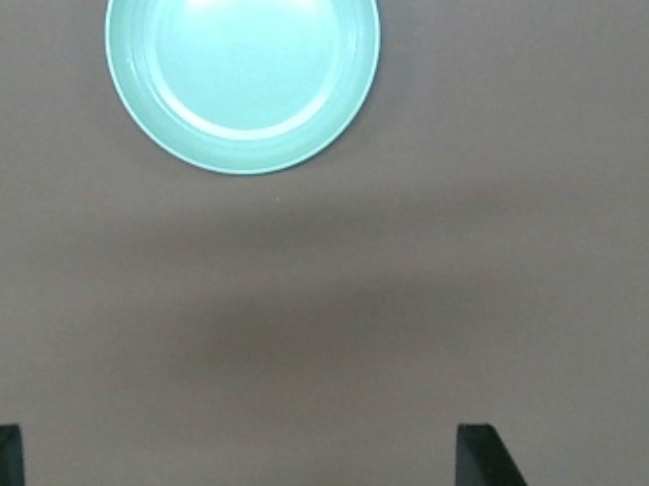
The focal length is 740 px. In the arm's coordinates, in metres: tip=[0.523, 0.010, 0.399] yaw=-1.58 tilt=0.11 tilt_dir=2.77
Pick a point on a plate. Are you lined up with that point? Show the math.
Plate: pixel (241, 21)
Spot straight below the gripper: (293, 150)
Error right in the picture: about -0.038 m
Error up in the picture: about 0.093 m
Picture right, in the arm's axes = (cos(yaw), sin(yaw)) = (cos(-1.58), sin(-1.58)) = (-0.009, -1.000)
Picture up, in the arm's axes = (-sin(yaw), cos(yaw)) = (1.000, -0.009)
Move = error right * picture right + error up * picture up = -0.038 * (-0.009, -1.000) + 0.093 * (1.000, -0.009) = (0.093, 0.037) m
New position = tip + move = (0.523, 0.010) + (0.093, 0.037) = (0.616, 0.047) m
Distance to move = sqrt(0.093^2 + 0.037^2) = 0.100 m
Lined up (within 0.02 m)? 0.100 >= 0.02, so no
